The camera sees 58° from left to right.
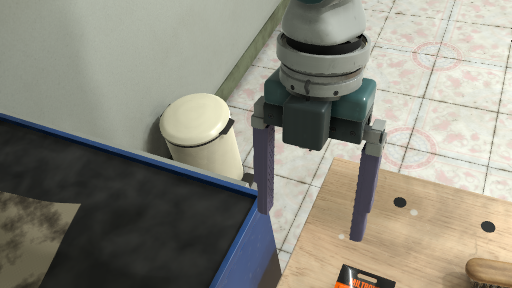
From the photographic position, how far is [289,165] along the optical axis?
1.883 metres

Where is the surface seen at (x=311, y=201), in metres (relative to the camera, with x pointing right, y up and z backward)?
(0.210, -0.217, -1.755)

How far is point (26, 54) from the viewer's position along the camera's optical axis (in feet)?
3.786

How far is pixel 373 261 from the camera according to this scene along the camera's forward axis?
2.067 feet

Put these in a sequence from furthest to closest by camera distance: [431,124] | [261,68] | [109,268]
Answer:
[261,68], [431,124], [109,268]

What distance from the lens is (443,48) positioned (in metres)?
2.227

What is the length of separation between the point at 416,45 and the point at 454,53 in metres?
0.179

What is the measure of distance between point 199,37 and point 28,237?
1347 mm

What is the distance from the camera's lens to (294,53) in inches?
12.71

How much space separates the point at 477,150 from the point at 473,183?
0.165m

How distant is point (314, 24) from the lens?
31.0 centimetres

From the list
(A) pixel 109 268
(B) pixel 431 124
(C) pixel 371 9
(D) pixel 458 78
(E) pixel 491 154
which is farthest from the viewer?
(C) pixel 371 9

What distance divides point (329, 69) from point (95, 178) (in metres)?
0.481

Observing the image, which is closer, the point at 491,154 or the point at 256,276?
the point at 256,276

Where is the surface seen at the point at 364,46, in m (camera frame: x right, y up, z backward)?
(0.080, 0.072, -0.344)

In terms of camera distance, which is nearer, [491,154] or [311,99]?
[311,99]

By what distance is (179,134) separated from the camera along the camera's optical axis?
1554 mm

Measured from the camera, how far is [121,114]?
5.042 ft

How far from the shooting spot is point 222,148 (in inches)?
63.80

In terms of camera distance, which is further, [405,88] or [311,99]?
[405,88]

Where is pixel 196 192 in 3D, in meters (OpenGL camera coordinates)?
(-0.083, -0.068, -0.647)

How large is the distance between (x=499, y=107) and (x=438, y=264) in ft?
5.127

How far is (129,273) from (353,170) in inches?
14.52
